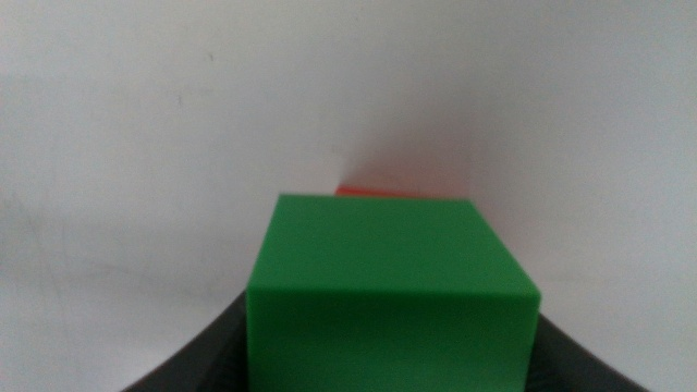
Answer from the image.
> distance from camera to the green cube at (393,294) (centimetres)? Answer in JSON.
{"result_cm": 9.1}
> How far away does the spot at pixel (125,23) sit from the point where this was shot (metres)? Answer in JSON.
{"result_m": 0.171}
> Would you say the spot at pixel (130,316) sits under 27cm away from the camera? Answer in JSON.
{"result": true}
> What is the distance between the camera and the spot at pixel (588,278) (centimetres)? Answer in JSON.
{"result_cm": 17.6}
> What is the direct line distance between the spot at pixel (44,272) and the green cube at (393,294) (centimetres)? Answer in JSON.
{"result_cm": 16.1}
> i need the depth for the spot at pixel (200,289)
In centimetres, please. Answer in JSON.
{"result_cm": 18.8}
